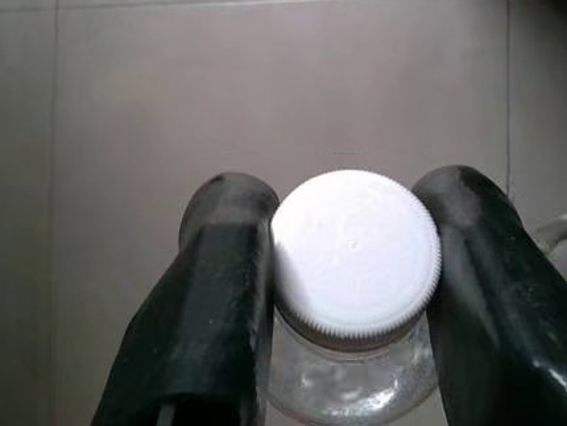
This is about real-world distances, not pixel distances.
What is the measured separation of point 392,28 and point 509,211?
599 millimetres

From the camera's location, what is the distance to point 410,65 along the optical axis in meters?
0.624

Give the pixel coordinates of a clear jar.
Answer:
(350, 367)

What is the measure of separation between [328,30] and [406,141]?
0.167m

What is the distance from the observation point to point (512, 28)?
602 mm

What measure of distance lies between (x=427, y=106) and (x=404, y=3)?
129 mm

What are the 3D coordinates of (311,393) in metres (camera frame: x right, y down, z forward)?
(0.005, 0.032, 0.097)

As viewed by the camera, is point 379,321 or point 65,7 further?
point 65,7

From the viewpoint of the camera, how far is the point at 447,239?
0.264 feet

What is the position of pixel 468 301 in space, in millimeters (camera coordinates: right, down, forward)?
(24, 11, 69)

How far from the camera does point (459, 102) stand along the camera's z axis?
24.26 inches

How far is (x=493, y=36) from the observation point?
606mm

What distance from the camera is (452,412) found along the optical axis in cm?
7.7

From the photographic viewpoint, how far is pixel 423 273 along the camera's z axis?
79 mm

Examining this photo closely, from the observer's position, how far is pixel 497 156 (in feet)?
2.009

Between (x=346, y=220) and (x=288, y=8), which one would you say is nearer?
(x=346, y=220)

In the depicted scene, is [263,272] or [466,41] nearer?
[263,272]

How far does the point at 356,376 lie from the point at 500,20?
62.0cm
